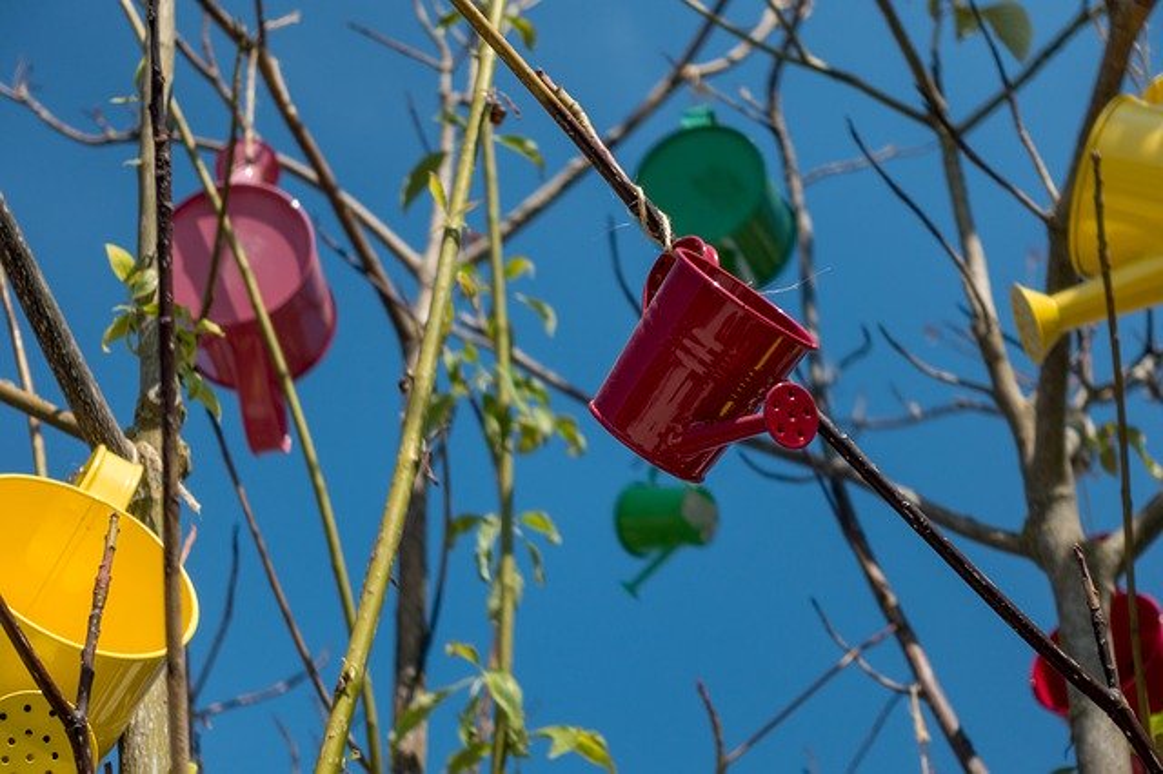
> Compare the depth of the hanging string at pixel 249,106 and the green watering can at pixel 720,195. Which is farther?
The green watering can
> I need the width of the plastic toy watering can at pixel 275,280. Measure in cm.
7.4 cm
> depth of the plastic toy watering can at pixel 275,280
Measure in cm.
125.1 cm
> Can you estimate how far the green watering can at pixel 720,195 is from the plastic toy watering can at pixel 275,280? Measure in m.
0.373 m
